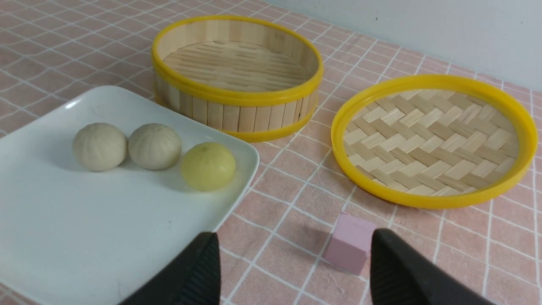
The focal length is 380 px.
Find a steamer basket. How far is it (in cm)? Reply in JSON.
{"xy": [239, 67], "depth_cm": 55.7}
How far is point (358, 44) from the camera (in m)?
0.74
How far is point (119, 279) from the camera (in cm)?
30.8
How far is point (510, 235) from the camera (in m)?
0.41
